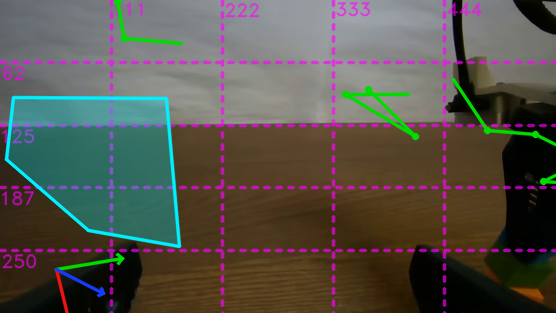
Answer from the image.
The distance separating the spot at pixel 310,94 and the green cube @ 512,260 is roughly 48.5 cm.
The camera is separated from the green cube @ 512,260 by 21.9 cm.
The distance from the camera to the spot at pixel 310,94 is 63.7 cm.
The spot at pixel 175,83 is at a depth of 56.0 cm.
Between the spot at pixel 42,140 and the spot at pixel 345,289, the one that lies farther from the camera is the spot at pixel 42,140.
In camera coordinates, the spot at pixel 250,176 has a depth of 46.2 cm.
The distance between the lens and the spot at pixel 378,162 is 53.9 cm.
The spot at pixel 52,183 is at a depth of 40.4 cm.
